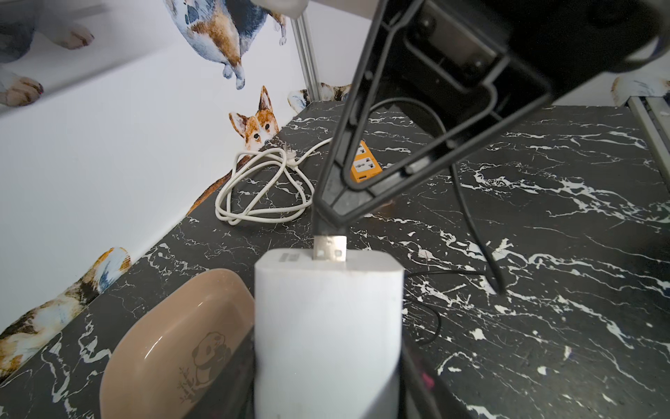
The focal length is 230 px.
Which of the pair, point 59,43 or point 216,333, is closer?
point 216,333

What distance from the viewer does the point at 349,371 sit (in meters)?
0.072

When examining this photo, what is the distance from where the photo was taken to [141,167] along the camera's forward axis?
0.436m

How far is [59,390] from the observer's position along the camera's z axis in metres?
0.291

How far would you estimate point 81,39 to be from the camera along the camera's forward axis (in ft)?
1.138

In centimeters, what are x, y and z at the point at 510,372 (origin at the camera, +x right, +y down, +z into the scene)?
(16.9, 14.6, 21.7)

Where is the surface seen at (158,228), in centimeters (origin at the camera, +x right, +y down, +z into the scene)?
(-34.3, 4.6, 47.5)

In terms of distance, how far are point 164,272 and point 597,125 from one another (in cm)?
78.7

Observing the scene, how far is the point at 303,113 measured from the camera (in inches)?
28.15

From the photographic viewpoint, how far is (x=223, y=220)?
1.455 feet

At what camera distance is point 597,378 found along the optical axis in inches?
8.00

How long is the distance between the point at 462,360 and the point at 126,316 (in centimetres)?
44.3

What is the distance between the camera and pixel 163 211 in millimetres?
479

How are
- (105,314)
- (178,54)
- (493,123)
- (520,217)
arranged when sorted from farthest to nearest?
(178,54) → (105,314) → (520,217) → (493,123)

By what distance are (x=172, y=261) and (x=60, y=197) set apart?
0.583 ft

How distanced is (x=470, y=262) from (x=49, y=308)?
621mm

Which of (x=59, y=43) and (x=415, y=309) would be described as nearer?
(x=415, y=309)

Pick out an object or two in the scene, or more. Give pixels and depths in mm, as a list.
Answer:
- white adapter [328,298]: 70 mm
- USB plug [329,249]: 78 mm
